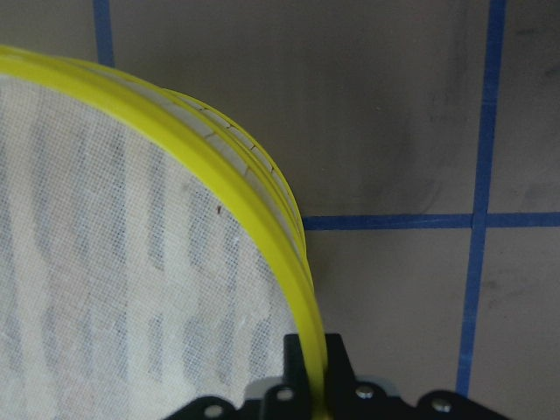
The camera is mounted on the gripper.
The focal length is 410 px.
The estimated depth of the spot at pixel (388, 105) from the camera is 0.260 metres.
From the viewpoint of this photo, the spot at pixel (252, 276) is 0.156 metres away.
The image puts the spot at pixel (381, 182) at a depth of 0.271 metres.
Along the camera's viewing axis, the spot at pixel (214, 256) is 0.159 metres out.
